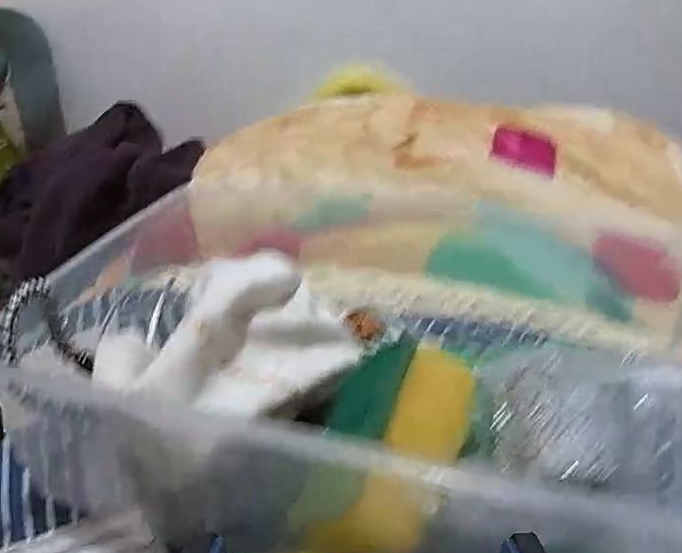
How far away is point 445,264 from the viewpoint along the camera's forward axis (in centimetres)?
35.7

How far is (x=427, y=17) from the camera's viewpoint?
1.431m

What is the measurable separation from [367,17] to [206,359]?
1.462 metres

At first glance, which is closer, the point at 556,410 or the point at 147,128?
the point at 556,410

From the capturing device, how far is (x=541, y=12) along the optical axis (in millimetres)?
1360

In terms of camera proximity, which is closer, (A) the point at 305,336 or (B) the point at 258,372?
(B) the point at 258,372

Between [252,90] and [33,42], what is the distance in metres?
0.694

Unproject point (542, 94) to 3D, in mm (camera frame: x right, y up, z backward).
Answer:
(509, 492, -1463)

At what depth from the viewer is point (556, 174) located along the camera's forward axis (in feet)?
2.312

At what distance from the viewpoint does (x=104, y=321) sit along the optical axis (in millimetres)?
257

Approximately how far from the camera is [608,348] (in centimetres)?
27.8

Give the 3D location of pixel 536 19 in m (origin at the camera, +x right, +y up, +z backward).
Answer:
(0.474, 0.669, -1.372)

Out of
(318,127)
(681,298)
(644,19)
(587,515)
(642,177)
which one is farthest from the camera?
(644,19)

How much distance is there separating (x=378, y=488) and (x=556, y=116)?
2.593 feet

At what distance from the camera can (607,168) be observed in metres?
0.714

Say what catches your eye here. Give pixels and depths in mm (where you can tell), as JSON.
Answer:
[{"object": "green-and-yellow sponge", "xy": [423, 403], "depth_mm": 170}, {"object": "white sock", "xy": [242, 330], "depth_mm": 199}, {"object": "clear plastic bin", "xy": [570, 506]}, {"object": "colourful checked blanket", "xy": [475, 184]}]

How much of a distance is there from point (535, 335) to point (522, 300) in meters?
0.032

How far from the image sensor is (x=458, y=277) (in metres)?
0.343
